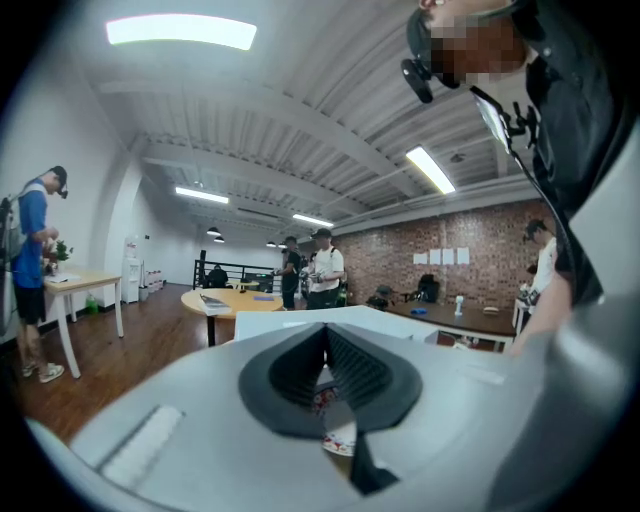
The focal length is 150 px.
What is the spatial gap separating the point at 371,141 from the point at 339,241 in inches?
143.91

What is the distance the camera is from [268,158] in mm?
2382

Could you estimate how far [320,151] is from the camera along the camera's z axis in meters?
2.185

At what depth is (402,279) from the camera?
314.3 centimetres

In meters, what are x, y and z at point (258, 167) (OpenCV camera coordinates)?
(-1.211, -1.579, 2.544)

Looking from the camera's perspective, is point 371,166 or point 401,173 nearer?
point 371,166

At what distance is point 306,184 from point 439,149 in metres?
2.529

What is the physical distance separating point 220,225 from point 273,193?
2.300 m

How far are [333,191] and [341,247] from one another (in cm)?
217.5

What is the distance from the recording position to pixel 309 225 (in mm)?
5162

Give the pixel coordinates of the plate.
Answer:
(338, 436)

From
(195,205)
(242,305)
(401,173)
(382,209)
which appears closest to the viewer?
(242,305)

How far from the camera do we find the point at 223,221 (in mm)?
4469

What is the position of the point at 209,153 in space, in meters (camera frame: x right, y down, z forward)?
(-2.020, -1.738, 2.053)

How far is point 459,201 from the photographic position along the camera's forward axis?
2225 millimetres

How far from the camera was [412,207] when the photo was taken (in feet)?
9.639

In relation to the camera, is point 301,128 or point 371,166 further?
point 371,166

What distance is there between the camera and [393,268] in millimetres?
3391
